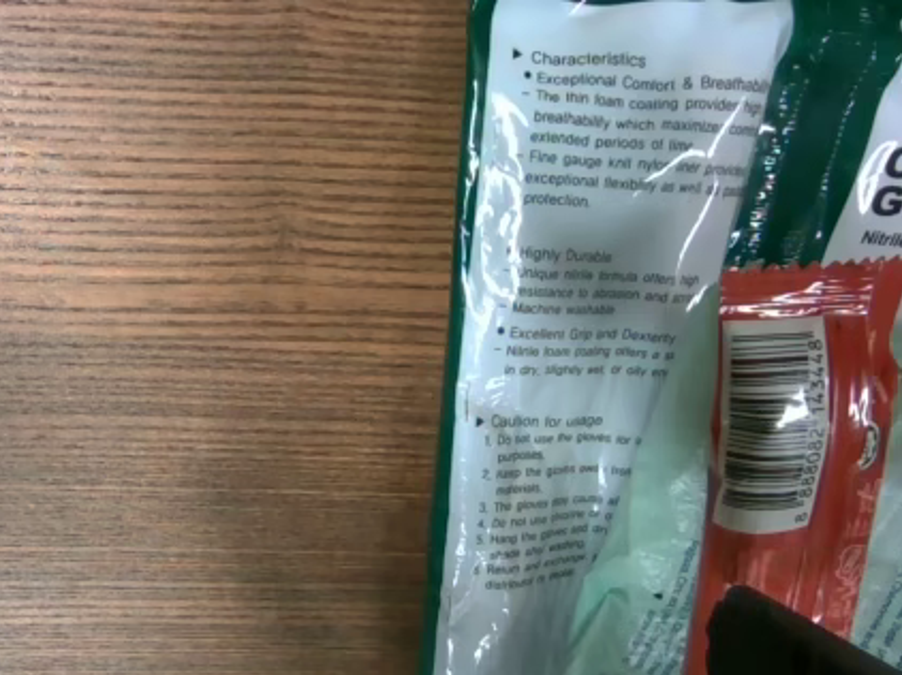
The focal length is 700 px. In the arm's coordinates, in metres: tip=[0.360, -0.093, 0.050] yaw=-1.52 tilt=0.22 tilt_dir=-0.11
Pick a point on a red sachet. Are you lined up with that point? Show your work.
Red sachet: pixel (809, 366)
Going straight down, the gripper lands at: (334, 478)
Error right in the picture ≈ 0.066 m
Error up in the picture ≈ 0.036 m
Picture right, in the arm's axes = (cos(yaw), sin(yaw)) = (cos(-1.52), sin(-1.52)) = (0.051, -0.999)
Picture up, in the arm's axes = (-sin(yaw), cos(yaw)) = (0.999, 0.051)
Move = error right × picture right + error up × picture up = 0.066 × (0.051, -0.999) + 0.036 × (0.999, 0.051) = (0.039, -0.064) m
New position = tip + move = (0.360, -0.093) + (0.039, -0.064) = (0.399, -0.157) m
Distance to move = √(0.039² + (-0.064)²) = 0.075 m
Lined up (within 0.02 m)? 0.075 ≥ 0.02, so no
